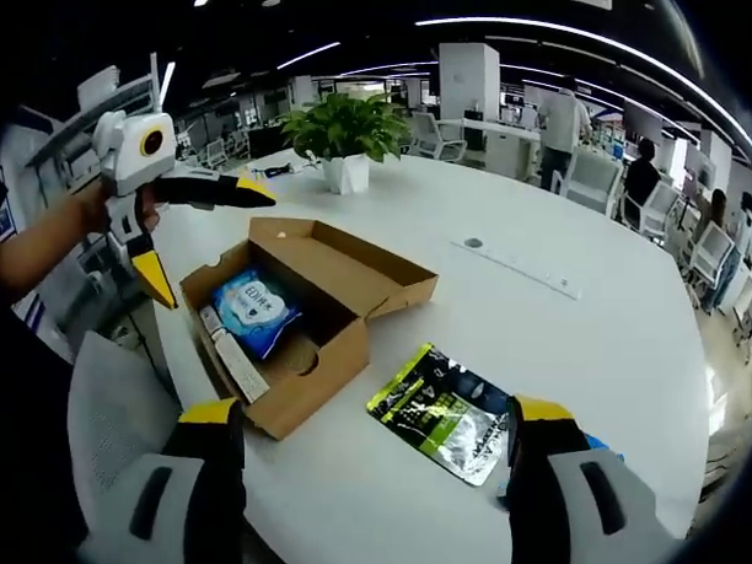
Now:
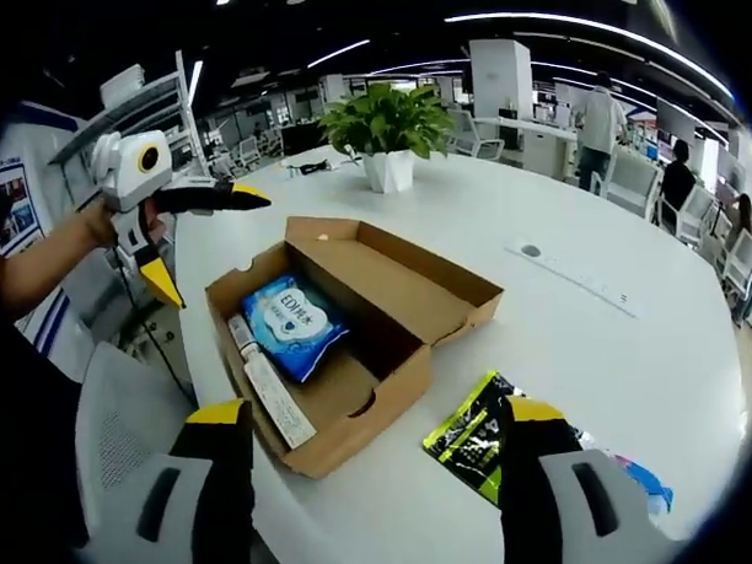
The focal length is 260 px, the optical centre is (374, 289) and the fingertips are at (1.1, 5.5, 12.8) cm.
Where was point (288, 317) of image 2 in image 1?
[251, 305]
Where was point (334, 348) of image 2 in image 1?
[290, 328]
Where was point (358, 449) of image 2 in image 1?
[310, 412]
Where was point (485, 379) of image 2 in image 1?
[421, 351]
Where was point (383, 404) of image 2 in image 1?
[327, 367]
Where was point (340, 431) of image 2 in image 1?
[291, 389]
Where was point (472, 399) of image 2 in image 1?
[409, 369]
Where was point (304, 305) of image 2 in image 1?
[265, 294]
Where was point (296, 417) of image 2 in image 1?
[257, 381]
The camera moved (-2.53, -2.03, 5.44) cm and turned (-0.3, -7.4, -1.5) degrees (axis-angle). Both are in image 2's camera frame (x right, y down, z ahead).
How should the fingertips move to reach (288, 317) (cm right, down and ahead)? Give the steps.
In image 1: (251, 305)
Lens distortion: small
Corrected for the turn = (251, 305) rotated by (0.3, 7.4, 1.5) degrees = (290, 300)
Shift in y = 300 - 317 = -17 px
Pixels from centre = 300 - 289 = 11 px
Depth = (focal length * move down - pixels from centre * move ahead) / shift = (260 * (-2.03) - 11 * 5.44) / (-17) = (-527.8 - 59.84) / (-17) = -587.64 / (-17) = 34.6 cm
Right of the camera ≈ -12.1 cm
Down from the camera ≈ 3.9 cm
Offset = (right, down, depth) - fingertips = (-12.1, 3.9, 34.6) - (1.1, 5.5, 12.8) = (-13.2, -1.6, 21.8) cm
Is that point where the fingertips would close? no
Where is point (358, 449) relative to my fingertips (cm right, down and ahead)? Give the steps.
In image 1: (310, 412)
Lens distortion: too large to triangulate
Depth ≈ 22.1 cm
Right of the camera ≈ -1.7 cm
Down from the camera ≈ 15.8 cm
Offset = (right, down, depth) - fingertips = (-1.7, 15.8, 22.1) - (1.1, 5.5, 12.8) = (-2.8, 10.3, 9.3) cm
Is that point where the fingertips would close? no
